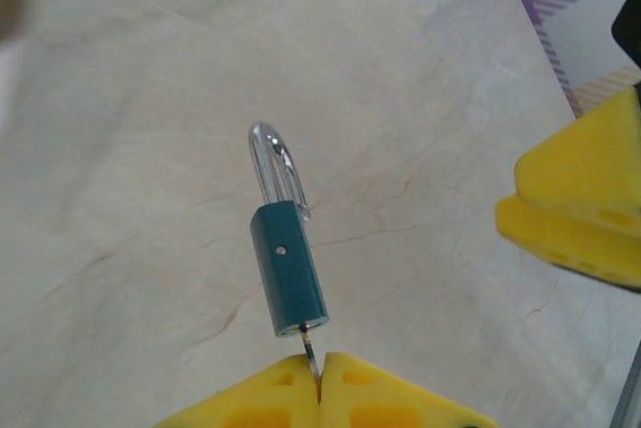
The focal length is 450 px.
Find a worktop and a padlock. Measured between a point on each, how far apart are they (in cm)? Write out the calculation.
Worktop: pixel (130, 223), depth ≈ 16.5 cm
Padlock: pixel (288, 268), depth ≈ 8.4 cm
Difference in the image plane ≈ 6.4 cm
Depth difference = 16.5 − 8.4 = 8.1 cm
Total distance = √(difference in the image plane² + depth difference²) = √(6.4² + 8.1²) = 10.3 cm
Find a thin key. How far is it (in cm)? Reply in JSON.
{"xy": [310, 349], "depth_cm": 8.7}
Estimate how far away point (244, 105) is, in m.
0.21
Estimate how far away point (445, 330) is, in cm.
25.6
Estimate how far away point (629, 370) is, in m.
0.39
